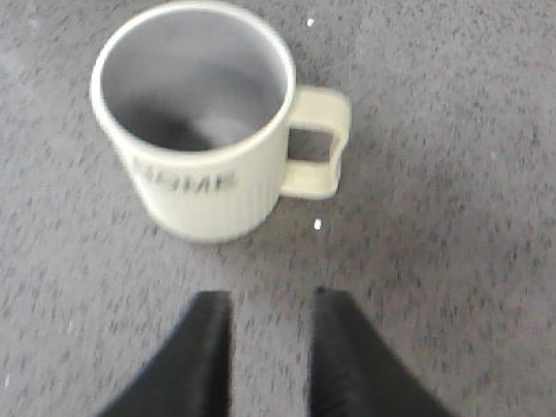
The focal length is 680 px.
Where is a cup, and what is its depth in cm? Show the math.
Location: (198, 100)
Edge pixels: (163, 4), (275, 204)
Size in pixels = sqrt((275 - 163)**2 + (204 - 4)**2) = 229 px
Physical size ~ 11.2 cm
Depth = focal length * physical size / size in pixels = 680 * 11.2 / 229 = 33.3 cm
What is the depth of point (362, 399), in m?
0.079
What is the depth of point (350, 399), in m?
0.080
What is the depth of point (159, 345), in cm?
33.1
